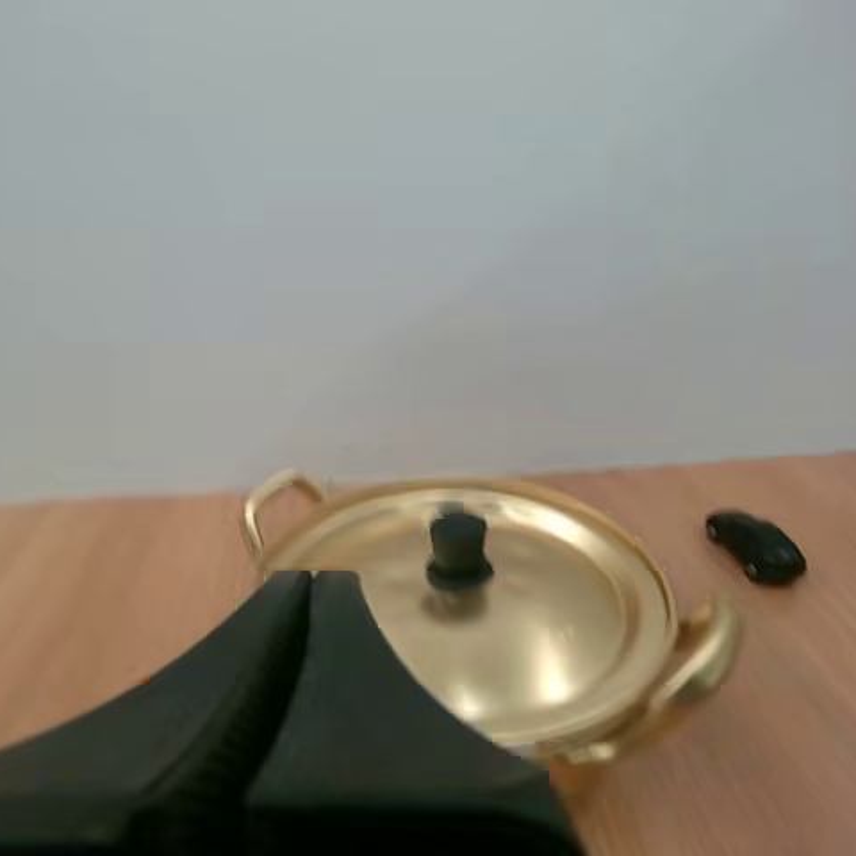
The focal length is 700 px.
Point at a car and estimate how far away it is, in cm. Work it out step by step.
Pixel: (757, 544)
Endpoints: (721, 511), (793, 583)
Size in pixels = √((793 - 721)² + (583 - 511)²) = 102 px
True size ≈ 6.0 cm
Distance = focal length × true size / size in pixels = 700 × 6.0 / 102 = 41.2 cm
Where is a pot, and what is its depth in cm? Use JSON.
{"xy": [521, 616], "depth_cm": 26.5}
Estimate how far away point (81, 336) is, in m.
0.460
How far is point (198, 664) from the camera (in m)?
0.085
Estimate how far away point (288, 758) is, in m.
0.060
